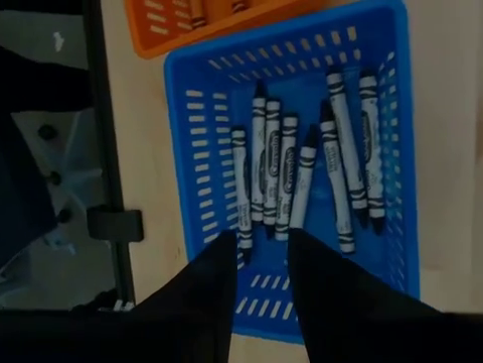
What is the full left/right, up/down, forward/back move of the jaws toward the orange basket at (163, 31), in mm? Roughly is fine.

Left: 50 millimetres / up: 71 millimetres / forward: 114 millimetres.

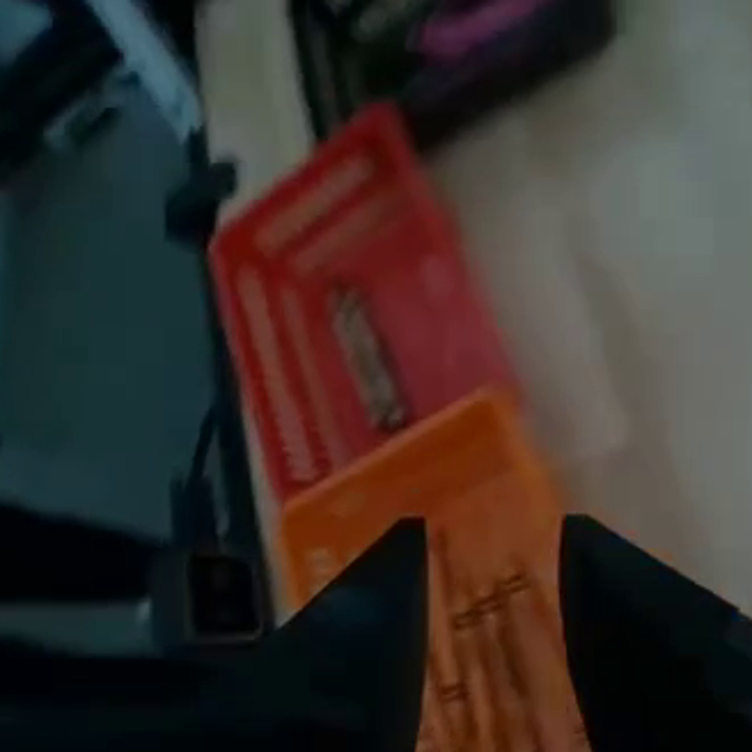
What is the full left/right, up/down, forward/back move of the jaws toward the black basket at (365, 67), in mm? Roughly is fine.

Left: 43 millimetres / up: 90 millimetres / forward: 357 millimetres.

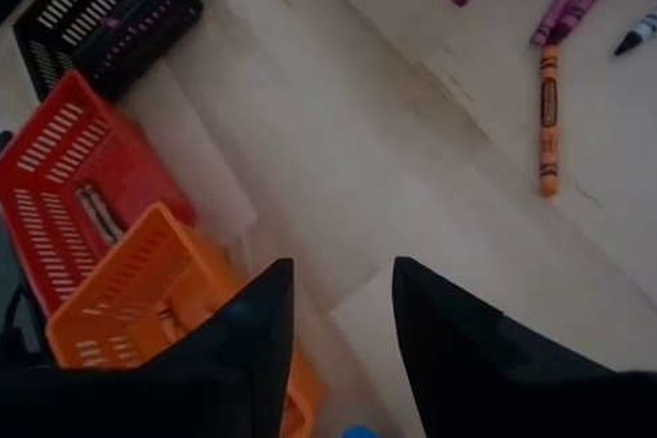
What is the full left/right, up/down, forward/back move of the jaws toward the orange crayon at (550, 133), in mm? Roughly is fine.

Right: 120 millimetres / up: 4 millimetres / forward: 134 millimetres.

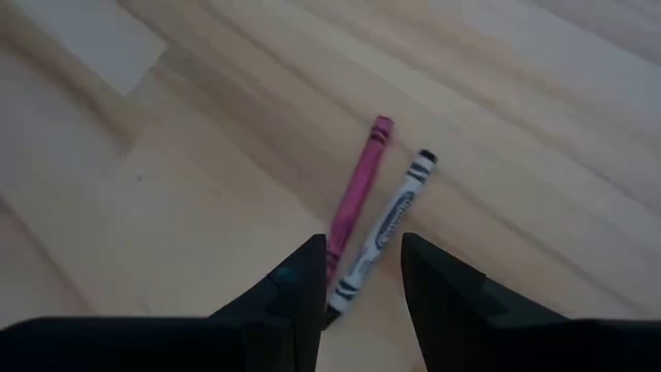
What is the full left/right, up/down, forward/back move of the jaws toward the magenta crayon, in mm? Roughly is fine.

Right: 6 millimetres / up: 6 millimetres / forward: 61 millimetres.

